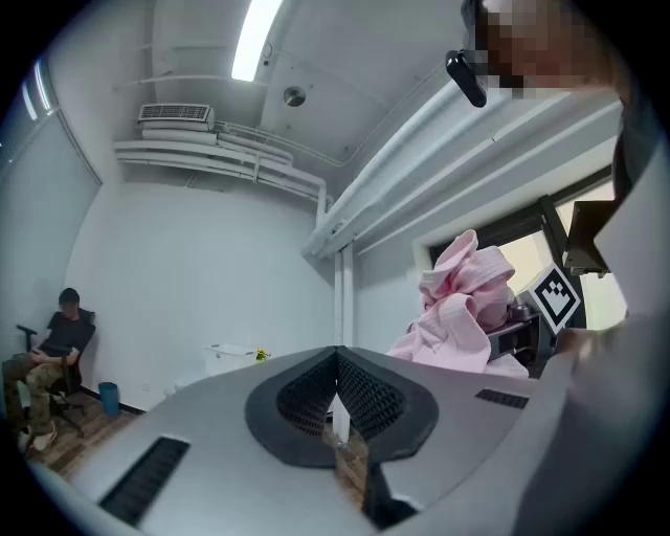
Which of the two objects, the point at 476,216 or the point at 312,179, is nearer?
the point at 476,216

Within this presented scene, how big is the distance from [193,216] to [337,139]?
206.5 centimetres

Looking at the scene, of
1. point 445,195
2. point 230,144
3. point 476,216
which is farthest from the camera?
point 230,144

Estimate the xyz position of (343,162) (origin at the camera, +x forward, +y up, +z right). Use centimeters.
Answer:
(207.9, 155.7, 12.1)

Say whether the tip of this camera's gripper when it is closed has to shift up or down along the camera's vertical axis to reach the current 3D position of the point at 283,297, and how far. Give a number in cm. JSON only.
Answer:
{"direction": "down", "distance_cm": 27.2}

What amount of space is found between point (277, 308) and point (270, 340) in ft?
1.132

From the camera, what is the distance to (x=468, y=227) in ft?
2.976

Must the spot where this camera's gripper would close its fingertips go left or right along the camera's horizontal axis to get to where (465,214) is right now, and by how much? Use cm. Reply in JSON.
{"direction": "right", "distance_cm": 91.6}

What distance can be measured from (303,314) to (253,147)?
2023 mm

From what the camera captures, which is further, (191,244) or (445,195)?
(191,244)

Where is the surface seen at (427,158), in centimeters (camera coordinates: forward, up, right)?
(75.1, 65.2, 54.6)

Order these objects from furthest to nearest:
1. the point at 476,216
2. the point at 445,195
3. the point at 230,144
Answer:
the point at 230,144
the point at 445,195
the point at 476,216

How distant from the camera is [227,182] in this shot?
1712 millimetres

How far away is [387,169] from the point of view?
3.245 feet

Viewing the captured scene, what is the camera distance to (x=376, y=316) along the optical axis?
1475mm

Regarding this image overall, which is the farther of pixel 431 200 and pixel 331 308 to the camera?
pixel 331 308

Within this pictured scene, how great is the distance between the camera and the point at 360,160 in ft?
6.383

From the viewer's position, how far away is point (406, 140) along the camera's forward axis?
760 mm

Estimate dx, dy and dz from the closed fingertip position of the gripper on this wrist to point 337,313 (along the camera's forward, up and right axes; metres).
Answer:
(1.489, -0.419, 0.012)

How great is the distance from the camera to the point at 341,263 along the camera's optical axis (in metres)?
1.736

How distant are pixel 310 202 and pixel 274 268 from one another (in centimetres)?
115.1

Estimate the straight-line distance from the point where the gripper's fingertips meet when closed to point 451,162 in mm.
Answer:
1236

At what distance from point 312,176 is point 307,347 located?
6.500ft

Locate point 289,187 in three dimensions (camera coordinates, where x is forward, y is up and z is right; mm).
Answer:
(1792, 994, -572)

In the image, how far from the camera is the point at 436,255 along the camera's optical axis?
3.752ft

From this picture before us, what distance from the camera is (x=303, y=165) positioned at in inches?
80.49

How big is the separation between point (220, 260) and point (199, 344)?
87.1 cm
